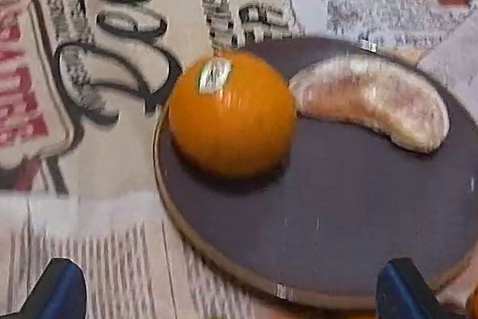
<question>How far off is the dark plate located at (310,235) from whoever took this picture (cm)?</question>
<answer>25.0</answer>
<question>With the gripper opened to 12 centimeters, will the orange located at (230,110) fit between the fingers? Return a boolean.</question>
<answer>True</answer>
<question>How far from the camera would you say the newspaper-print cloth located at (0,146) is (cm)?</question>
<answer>26.6</answer>
